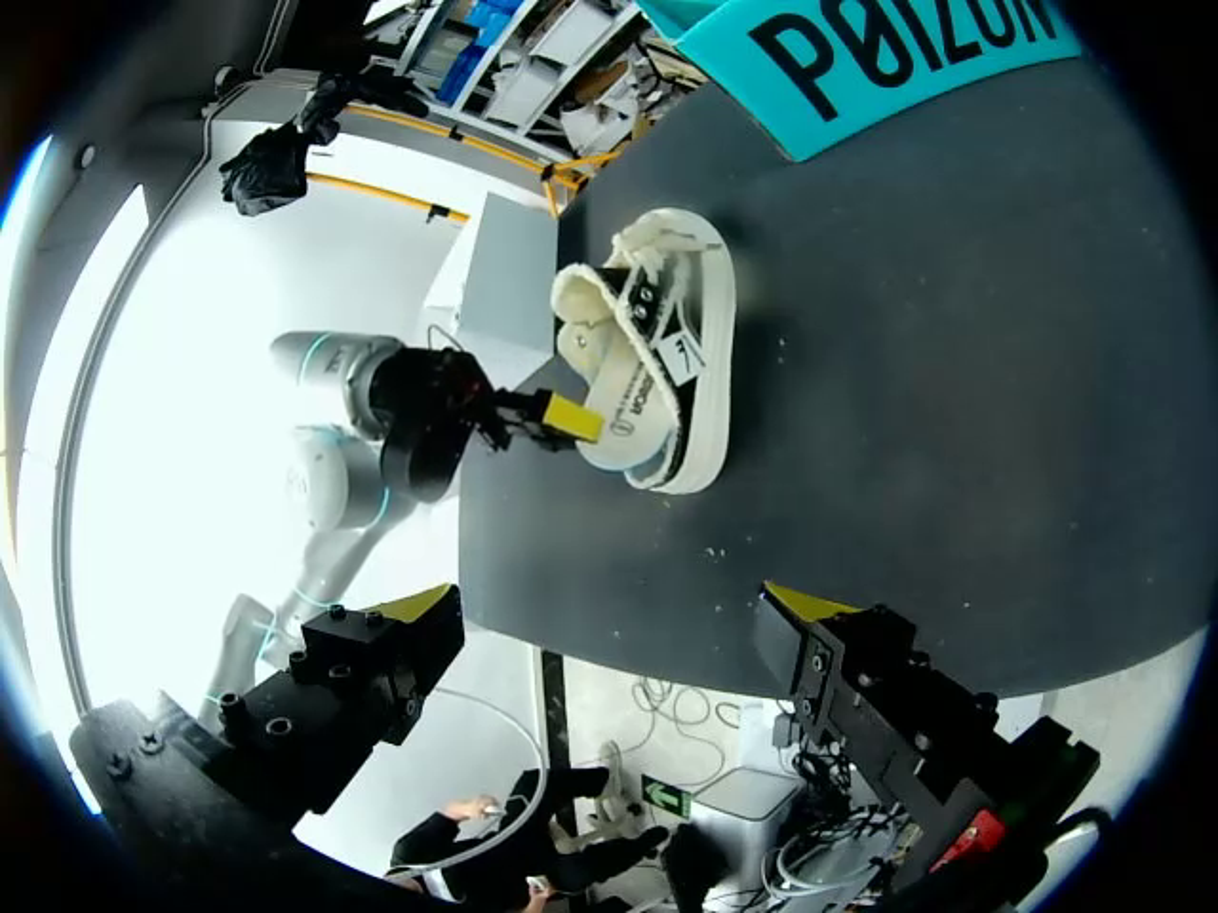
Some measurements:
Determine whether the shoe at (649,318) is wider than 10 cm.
yes
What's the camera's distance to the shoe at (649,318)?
Somewhere near 26.5 cm.
